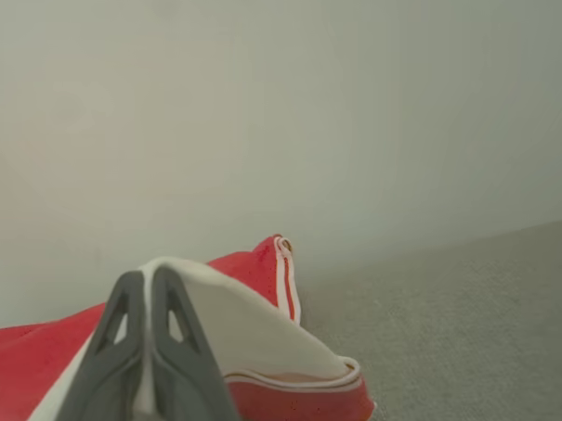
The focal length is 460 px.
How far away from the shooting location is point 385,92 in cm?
47.9

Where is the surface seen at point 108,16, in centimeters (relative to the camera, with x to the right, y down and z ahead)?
(-15.8, -18.1, 42.3)

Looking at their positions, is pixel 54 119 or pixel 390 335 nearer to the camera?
pixel 390 335

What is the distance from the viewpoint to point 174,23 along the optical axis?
0.434m

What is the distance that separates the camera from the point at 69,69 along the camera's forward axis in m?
0.431

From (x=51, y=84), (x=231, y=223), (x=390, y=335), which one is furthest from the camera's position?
(x=231, y=223)

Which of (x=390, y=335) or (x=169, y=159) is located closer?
(x=390, y=335)

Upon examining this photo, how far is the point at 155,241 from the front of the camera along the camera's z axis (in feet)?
1.645

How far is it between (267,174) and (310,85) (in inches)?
3.62

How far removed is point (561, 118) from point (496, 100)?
0.214 ft

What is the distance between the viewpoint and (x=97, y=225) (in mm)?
487

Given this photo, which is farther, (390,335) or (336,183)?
(336,183)

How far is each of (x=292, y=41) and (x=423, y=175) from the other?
0.611 feet

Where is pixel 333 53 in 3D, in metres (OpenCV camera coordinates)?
(0.043, -0.141, 0.461)

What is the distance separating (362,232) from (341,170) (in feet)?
0.242

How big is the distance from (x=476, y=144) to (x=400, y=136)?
0.072 m

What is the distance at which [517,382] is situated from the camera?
0.910 feet

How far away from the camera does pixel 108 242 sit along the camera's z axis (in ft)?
1.622

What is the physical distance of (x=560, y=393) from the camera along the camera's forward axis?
10.48 inches

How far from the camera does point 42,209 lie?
1.547 ft

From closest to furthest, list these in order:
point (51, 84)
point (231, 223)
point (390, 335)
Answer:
point (390, 335) → point (51, 84) → point (231, 223)

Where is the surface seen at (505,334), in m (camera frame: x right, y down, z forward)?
(0.139, 0.079, 0.319)

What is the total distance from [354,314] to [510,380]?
0.110 metres
